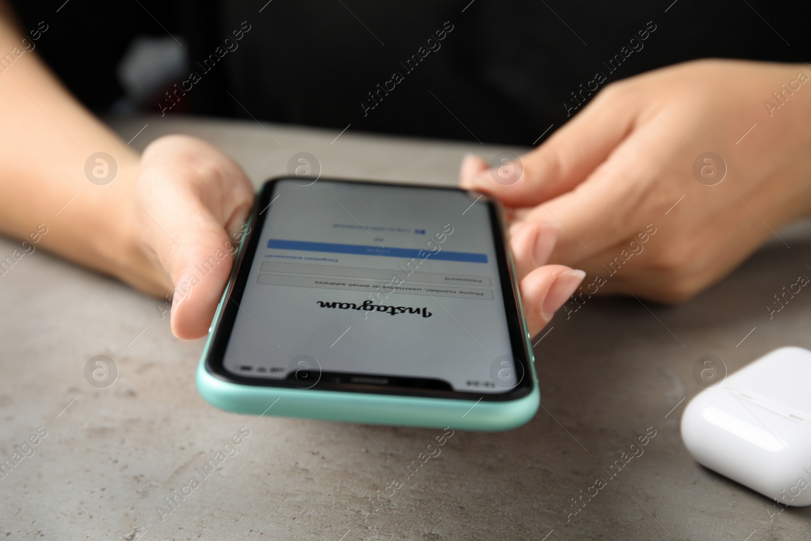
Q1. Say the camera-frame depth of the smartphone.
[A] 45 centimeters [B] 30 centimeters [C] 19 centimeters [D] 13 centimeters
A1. [C] 19 centimeters

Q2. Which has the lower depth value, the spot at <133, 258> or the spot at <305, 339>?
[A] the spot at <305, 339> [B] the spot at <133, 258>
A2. [A] the spot at <305, 339>

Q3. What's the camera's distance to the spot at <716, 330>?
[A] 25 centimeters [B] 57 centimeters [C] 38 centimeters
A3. [A] 25 centimeters

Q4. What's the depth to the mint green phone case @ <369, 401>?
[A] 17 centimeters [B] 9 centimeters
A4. [A] 17 centimeters

